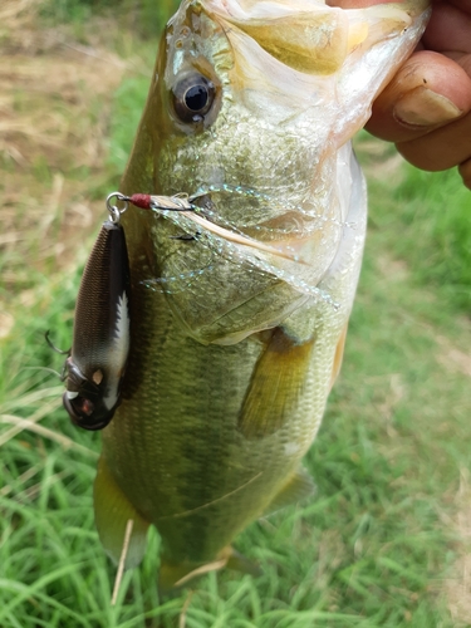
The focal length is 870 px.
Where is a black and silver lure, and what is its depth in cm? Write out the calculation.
Position in the image: (106, 318)
Edge pixels: (81, 426), (136, 195)
Size in pixels = sqrt((136 - 81)^2 + (426 - 195)^2) = 237 px
True size ≈ 6.5 cm
Depth = focal length * true size / size in pixels = 870 * 6.5 / 237 = 23.9 cm
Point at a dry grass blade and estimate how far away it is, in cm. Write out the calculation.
Position in the image: (122, 560)
Edge pixels: (112, 606), (131, 519)
Size in pixels = sqrt((131 - 112)^2 + (606 - 519)^2) = 89 px
True size ≈ 3.0 cm
Depth = focal length * true size / size in pixels = 870 * 3.0 / 89 = 29.3 cm
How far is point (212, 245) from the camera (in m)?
0.230
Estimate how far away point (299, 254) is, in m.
0.234
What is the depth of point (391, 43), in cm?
22.5
